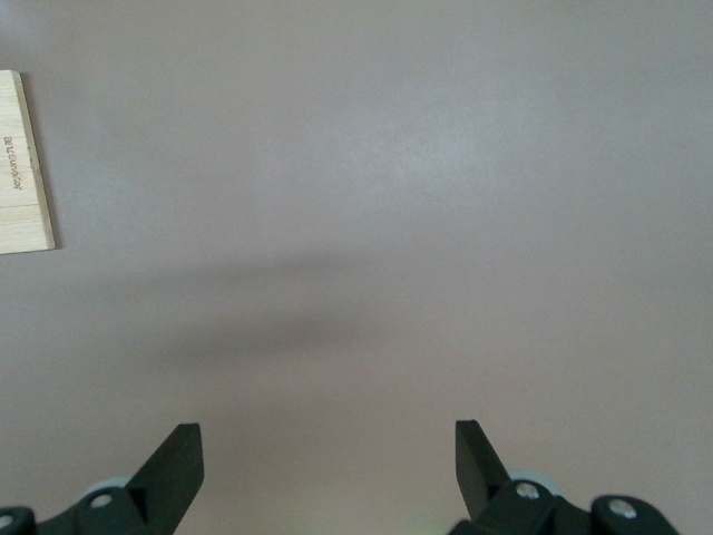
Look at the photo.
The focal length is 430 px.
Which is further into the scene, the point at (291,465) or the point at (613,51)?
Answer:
the point at (291,465)
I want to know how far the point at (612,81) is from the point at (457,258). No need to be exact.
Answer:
31 centimeters
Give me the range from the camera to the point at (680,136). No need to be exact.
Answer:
59 centimeters
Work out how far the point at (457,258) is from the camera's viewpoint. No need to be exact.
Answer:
62 centimeters
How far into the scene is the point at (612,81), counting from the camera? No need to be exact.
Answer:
58 centimeters
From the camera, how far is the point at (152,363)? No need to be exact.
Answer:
64 centimeters
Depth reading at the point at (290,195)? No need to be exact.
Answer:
60 centimeters
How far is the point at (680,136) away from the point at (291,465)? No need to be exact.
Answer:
74 centimeters
